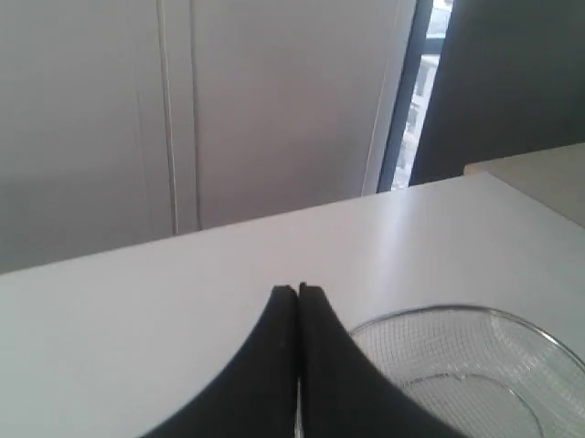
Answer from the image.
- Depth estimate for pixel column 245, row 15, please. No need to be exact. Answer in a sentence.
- As far as I can tell, pixel column 245, row 15 is 82 centimetres from the camera.
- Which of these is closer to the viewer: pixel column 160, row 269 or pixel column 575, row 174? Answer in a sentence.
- Between pixel column 575, row 174 and pixel column 160, row 269, the nearer to the camera turns out to be pixel column 160, row 269.
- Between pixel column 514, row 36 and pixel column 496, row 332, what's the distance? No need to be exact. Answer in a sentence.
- The direct distance between pixel column 514, row 36 and pixel column 496, row 332 works out to 79 centimetres.
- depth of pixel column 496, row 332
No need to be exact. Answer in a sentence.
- The camera is separated from pixel column 496, row 332 by 50 centimetres.
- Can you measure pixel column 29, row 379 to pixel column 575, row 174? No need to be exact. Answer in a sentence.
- The distance from pixel column 29, row 379 to pixel column 575, row 174 is 104 centimetres.
